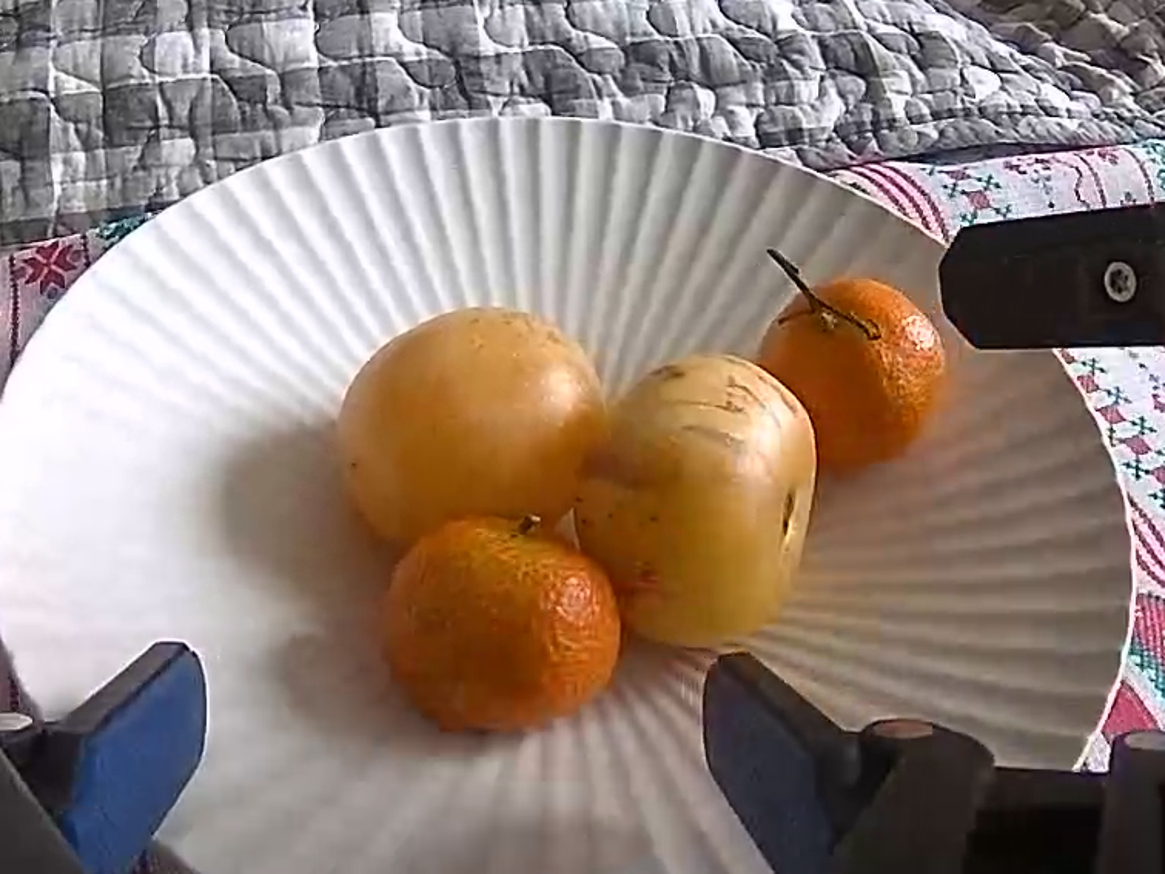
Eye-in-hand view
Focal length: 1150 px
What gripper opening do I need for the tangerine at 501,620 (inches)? The tangerine at 501,620: about 1.5 in.
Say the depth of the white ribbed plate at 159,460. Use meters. It's about 0.217 m away.
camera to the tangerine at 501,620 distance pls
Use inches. Roughly 7.0 in.
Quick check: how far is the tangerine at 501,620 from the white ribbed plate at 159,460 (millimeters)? I get 79 mm.
